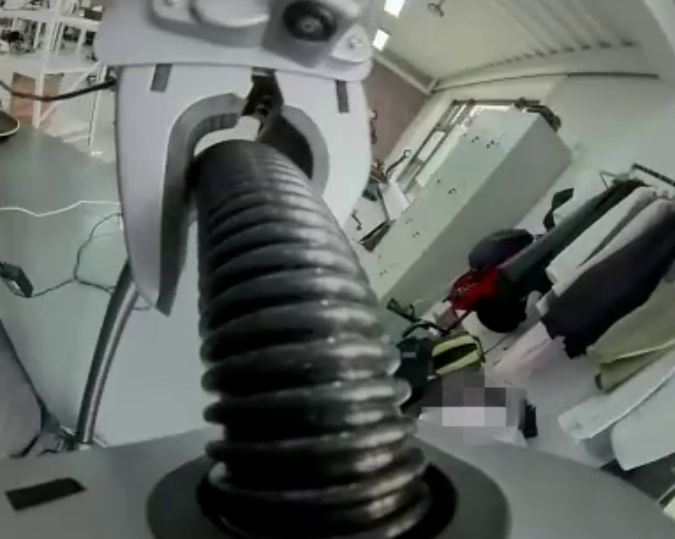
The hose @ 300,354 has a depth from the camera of 75 millimetres.
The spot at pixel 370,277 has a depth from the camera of 2636 millimetres.
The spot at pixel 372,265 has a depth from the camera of 2734 millimetres.
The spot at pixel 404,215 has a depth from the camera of 2566 millimetres.
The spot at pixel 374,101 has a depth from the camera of 5846 millimetres.
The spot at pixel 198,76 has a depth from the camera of 95 millimetres.
